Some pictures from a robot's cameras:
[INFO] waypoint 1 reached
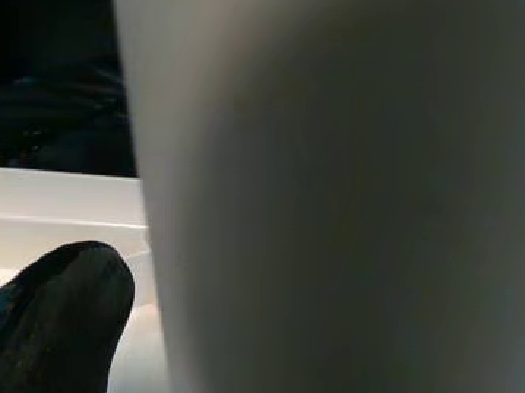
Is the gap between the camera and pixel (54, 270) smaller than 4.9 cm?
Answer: Nope
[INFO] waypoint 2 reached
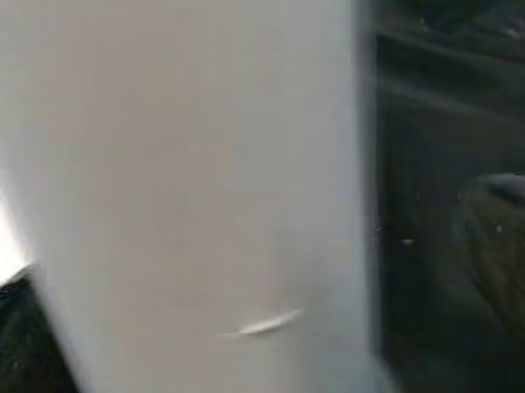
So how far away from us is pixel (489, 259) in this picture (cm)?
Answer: 8.9
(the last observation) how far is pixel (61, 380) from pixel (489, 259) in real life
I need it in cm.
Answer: 6.1
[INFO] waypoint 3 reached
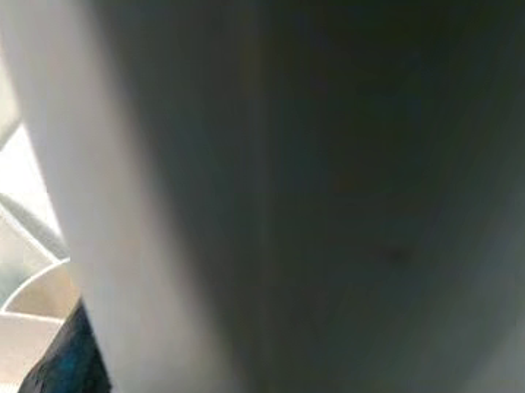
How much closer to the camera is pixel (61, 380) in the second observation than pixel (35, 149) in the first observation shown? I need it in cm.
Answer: 37.6
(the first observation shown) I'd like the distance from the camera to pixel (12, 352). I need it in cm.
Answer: 6.4
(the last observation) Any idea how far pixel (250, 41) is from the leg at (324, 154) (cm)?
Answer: 1.1
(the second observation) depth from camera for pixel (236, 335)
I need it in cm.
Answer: 6.3
